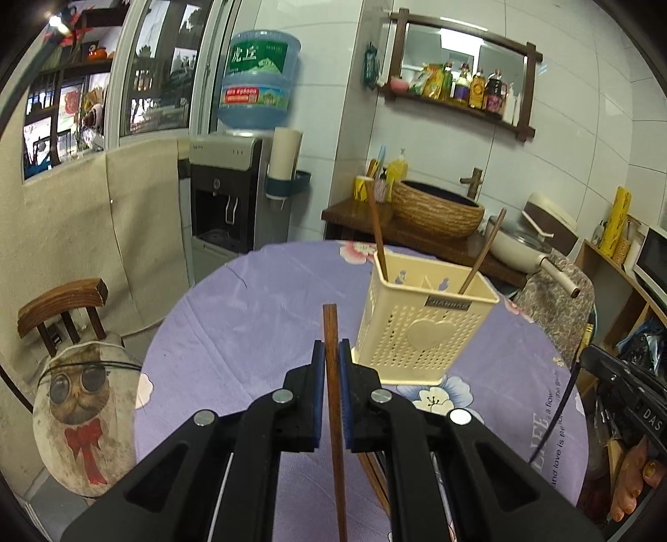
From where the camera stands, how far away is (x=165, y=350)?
0.961 feet

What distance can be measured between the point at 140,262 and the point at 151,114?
1.854 feet

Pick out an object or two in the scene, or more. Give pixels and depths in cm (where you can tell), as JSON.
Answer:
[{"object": "water dispenser", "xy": [234, 192]}, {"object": "tabletop", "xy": [250, 317], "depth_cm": 38.3}, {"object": "cream perforated utensil holder", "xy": [421, 329], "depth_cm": 26.2}, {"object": "woven basin", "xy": [438, 209], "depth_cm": 78.6}, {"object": "brown wooden chopstick", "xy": [332, 375]}, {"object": "wooden chair", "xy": [63, 309]}]

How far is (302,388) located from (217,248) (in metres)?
0.950

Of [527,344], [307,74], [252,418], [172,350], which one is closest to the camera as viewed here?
[252,418]

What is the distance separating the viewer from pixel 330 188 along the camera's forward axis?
3.097ft

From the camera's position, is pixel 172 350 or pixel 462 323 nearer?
pixel 462 323

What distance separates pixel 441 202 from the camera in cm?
77.3

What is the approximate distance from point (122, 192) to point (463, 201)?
4.413 feet

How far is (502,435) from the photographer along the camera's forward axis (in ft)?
0.798

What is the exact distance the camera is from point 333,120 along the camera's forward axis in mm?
808

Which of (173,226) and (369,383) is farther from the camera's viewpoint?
(173,226)

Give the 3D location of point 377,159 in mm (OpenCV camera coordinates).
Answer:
(223, -605, 1149)

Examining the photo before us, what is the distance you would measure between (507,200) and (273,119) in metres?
1.114

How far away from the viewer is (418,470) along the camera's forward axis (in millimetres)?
46

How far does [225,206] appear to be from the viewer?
2.826 ft

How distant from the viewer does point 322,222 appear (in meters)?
1.028

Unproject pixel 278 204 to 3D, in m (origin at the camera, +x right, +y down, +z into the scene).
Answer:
(-0.187, -0.264, 0.841)
